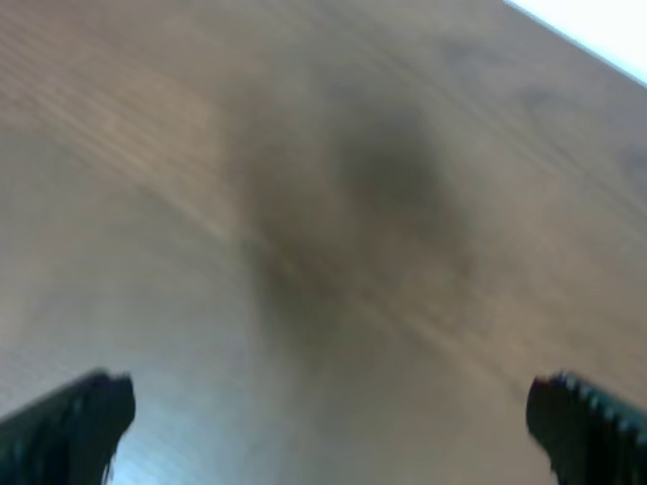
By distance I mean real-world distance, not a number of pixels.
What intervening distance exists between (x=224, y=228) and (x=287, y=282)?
5.6cm

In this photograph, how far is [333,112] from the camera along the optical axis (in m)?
0.33

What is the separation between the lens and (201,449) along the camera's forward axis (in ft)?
0.88

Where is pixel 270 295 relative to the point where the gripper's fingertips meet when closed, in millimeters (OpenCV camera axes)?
(-37, 2, 198)

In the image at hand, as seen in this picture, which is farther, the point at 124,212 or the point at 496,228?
the point at 496,228

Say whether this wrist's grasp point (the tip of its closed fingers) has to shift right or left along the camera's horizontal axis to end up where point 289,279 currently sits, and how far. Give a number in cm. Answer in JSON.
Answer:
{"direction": "left", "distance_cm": 2.4}

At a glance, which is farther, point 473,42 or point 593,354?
point 473,42

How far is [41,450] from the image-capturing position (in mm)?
69

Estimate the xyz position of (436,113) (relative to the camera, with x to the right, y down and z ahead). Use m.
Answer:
(0.089, -0.102, 0.345)

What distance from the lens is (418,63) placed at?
0.35 metres

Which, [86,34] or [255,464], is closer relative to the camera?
[255,464]

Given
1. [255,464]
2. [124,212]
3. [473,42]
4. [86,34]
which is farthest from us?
[473,42]

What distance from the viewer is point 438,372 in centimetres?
30.0

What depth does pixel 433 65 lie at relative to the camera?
0.35 metres

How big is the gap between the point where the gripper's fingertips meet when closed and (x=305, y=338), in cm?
19.8

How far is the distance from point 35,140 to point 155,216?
0.09 m

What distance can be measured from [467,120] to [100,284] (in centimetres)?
29.3

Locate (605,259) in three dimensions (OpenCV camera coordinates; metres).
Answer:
(0.225, 0.013, 0.341)

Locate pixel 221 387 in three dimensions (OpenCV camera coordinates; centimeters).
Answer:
(-6.4, 9.1, 27.6)

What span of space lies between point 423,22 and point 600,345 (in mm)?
293

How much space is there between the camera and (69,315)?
27.2 centimetres

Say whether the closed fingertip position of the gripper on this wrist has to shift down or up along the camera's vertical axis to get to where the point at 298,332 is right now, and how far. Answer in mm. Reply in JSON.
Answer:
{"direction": "down", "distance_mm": 26}

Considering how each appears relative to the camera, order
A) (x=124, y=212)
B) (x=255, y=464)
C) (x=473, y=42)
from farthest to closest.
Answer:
(x=473, y=42) → (x=124, y=212) → (x=255, y=464)

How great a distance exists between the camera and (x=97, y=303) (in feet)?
0.91

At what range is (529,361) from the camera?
12.27 inches

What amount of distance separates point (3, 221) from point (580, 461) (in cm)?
32.3
